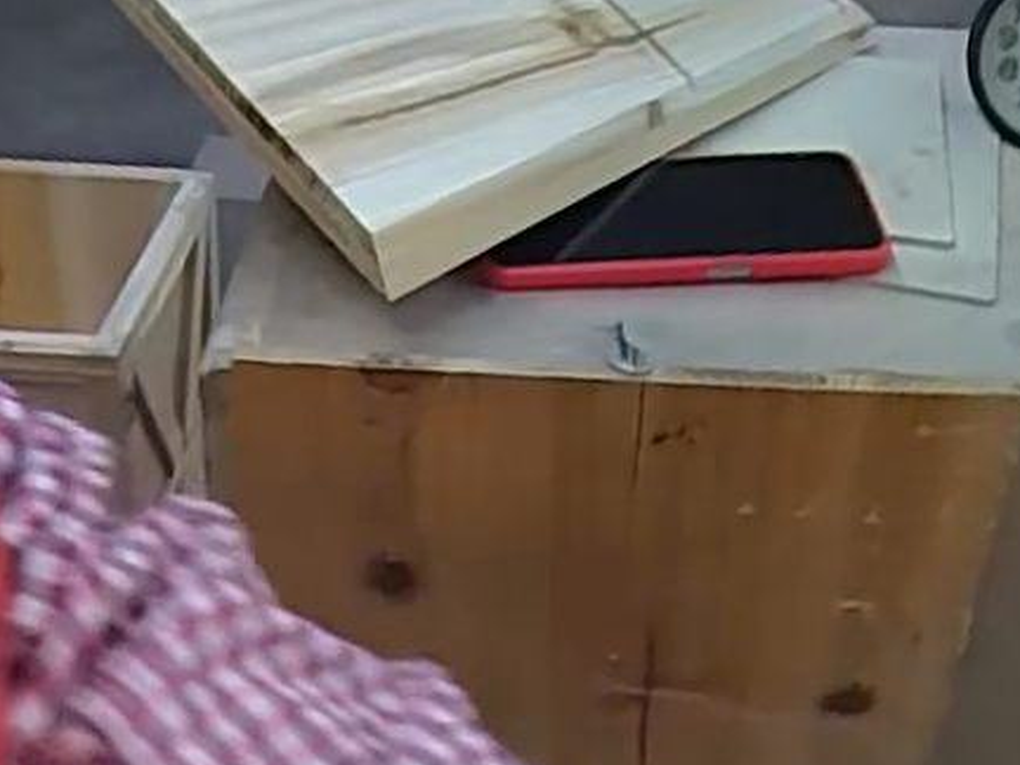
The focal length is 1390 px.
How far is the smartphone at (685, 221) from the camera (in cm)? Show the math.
Edges: (479, 262), (891, 244)
True size across the line of sight ≈ 17.2 cm
Size in pixels = √((891 − 479)² + (262 − 244)²) = 412 px
Distance = focal length × true size ÷ size in pixels = 1390 × 17.2 ÷ 412 = 58.0 cm
